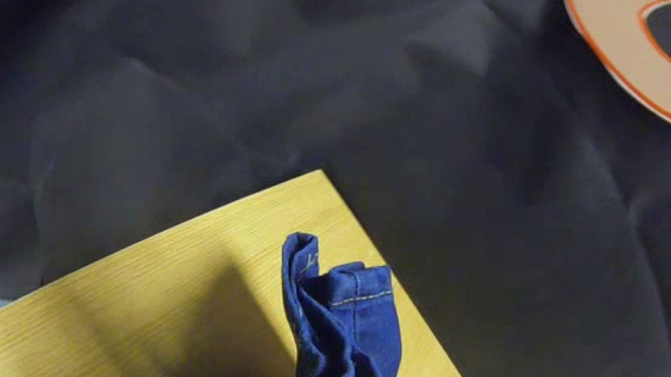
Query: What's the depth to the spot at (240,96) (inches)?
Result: Approximately 20.2 in.
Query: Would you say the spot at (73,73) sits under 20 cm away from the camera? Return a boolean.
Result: False
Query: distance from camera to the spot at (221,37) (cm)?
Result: About 46.3 cm.
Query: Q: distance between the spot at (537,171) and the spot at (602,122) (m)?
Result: My estimate is 0.105 m.
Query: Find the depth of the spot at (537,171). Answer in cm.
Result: It's roughly 41.4 cm from the lens.
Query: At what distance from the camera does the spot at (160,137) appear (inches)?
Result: It's 21.2 in away.
